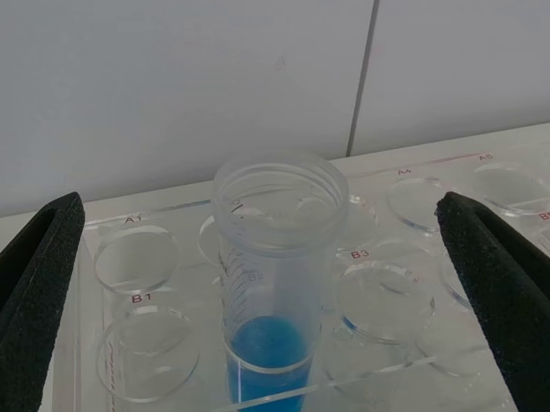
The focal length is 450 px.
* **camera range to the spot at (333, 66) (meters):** 0.283
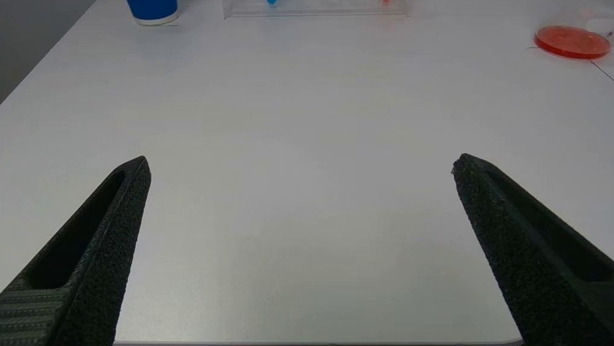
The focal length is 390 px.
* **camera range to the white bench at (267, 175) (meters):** 0.306
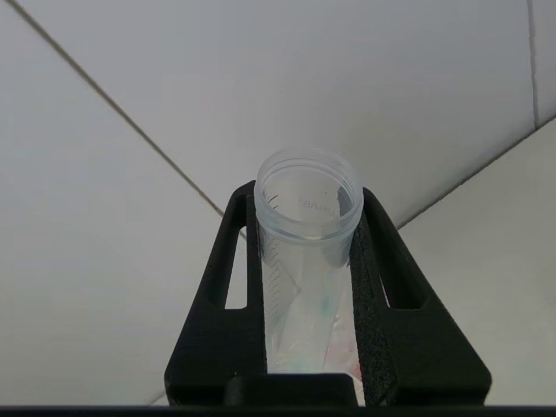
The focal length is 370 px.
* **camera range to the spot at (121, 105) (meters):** 0.310
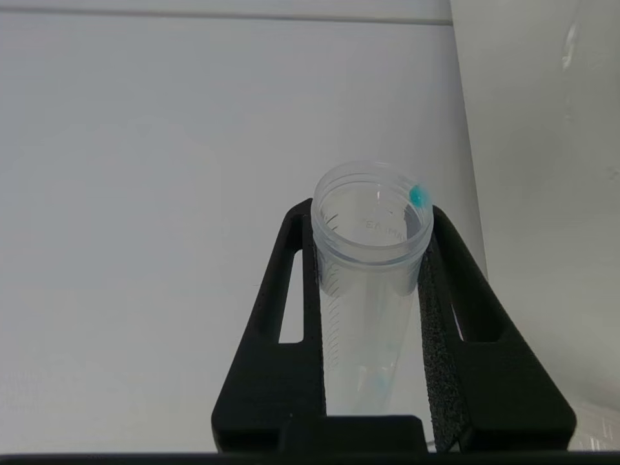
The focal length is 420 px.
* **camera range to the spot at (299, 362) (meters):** 0.077
